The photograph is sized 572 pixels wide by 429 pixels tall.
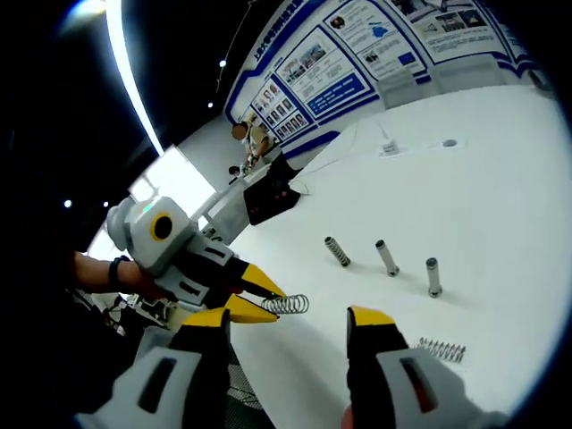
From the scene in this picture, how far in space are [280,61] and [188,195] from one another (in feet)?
11.27

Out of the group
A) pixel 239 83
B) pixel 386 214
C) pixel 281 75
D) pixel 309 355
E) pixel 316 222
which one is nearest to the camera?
pixel 309 355

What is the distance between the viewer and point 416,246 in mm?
209

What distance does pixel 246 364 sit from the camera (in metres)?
0.23

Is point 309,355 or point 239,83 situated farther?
point 239,83

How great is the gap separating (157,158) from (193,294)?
4844 mm

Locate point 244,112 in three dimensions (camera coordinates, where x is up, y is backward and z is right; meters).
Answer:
(2.415, -3.581, -0.987)

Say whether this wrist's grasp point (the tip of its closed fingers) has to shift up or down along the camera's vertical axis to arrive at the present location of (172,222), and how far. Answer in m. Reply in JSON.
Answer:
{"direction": "up", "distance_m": 0.061}

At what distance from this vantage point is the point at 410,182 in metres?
0.30

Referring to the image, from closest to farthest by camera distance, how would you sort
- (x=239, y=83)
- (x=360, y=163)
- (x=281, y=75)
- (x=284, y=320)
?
1. (x=284, y=320)
2. (x=360, y=163)
3. (x=281, y=75)
4. (x=239, y=83)

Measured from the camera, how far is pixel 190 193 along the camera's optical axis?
3981 mm

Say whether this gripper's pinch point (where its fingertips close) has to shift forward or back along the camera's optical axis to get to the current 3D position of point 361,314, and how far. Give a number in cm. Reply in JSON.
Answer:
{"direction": "back", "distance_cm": 3.5}

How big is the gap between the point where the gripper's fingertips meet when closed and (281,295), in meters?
0.04

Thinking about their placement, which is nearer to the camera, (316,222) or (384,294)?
(384,294)

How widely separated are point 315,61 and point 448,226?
8.386ft

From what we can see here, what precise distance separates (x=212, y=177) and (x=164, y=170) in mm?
1259

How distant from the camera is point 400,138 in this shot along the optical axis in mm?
464

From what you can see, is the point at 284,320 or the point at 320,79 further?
the point at 320,79

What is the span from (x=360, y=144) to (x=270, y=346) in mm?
702

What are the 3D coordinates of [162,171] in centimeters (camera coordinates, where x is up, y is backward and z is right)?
(119.2, -362.2, -301.4)

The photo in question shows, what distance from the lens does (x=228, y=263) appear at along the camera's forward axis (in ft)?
0.58

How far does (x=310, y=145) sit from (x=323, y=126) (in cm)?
56.9

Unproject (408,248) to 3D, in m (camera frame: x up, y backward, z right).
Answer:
(-0.036, -0.215, 0.162)

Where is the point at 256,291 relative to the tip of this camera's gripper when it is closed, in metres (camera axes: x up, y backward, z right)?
(-0.006, -0.045, -0.035)

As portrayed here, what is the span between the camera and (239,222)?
1459mm

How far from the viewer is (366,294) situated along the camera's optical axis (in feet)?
0.69

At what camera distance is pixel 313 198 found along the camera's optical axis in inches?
21.66
